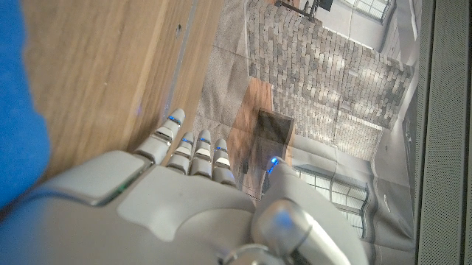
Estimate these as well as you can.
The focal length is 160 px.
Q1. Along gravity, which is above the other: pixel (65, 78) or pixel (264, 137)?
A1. It's pixel (264, 137).

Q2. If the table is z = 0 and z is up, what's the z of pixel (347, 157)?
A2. It's 52.2 cm up.

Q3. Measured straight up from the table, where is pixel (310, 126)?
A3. It's 37.0 cm up.

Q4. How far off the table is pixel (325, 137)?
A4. Its height is 43.1 cm.

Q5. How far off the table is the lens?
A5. The camera is at 6.8 cm.

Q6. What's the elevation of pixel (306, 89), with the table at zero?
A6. It's 34.1 cm up.

